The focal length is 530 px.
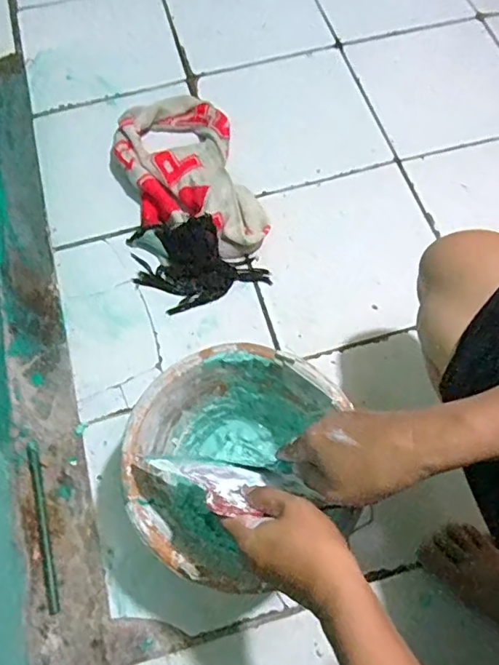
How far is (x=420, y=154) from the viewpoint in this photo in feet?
3.000

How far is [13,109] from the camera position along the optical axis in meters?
1.010

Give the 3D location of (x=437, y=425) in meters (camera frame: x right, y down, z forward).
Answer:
(0.132, 0.066, 0.376)

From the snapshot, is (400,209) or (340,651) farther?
(400,209)

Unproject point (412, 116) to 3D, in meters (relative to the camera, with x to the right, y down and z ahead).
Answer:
(0.293, -0.390, 0.963)

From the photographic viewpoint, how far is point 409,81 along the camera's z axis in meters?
0.987

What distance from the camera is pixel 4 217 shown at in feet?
2.943

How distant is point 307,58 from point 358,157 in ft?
0.877

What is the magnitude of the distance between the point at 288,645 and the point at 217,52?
1.008m

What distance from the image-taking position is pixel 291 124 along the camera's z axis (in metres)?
0.982

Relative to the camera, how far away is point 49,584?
66.6cm

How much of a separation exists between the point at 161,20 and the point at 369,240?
67.2 cm

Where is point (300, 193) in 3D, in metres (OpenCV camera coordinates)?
(0.086, -0.232, 0.897)

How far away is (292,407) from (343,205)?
0.387m

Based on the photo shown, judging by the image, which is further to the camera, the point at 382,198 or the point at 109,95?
the point at 109,95

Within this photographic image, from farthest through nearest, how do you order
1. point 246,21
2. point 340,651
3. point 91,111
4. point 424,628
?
1. point 246,21
2. point 91,111
3. point 424,628
4. point 340,651

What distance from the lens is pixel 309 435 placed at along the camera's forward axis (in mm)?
434

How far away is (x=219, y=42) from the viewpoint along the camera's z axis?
105.2 cm

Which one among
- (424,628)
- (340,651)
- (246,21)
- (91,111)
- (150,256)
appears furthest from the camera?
(246,21)

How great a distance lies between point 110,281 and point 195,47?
532 millimetres

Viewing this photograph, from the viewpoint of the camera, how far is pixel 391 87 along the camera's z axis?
3.228ft

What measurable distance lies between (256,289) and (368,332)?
7.03 inches

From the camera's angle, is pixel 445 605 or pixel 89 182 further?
pixel 89 182
